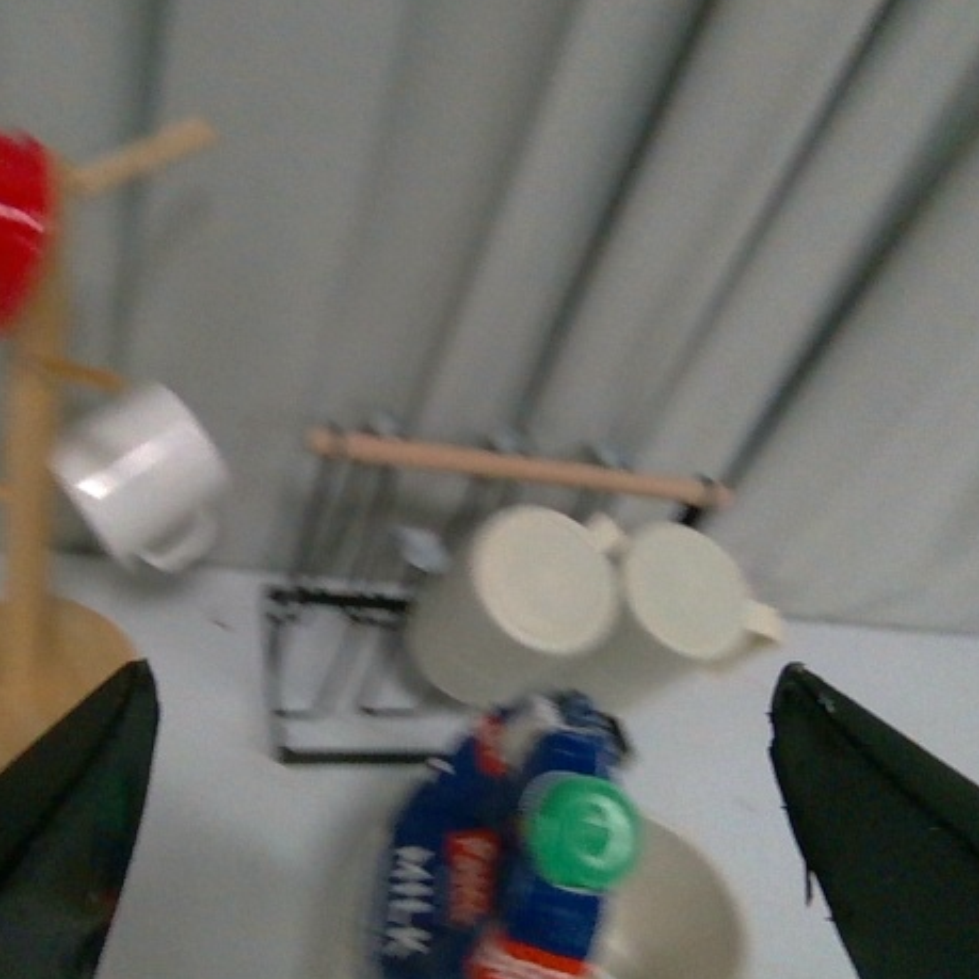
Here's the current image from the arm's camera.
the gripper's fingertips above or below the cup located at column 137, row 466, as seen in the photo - Below
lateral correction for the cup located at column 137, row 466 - Left
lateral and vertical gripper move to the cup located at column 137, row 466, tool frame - 11.5 centimetres to the left, 11.5 centimetres down
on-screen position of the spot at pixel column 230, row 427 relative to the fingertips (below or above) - Above
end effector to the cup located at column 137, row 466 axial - 26.5 centimetres
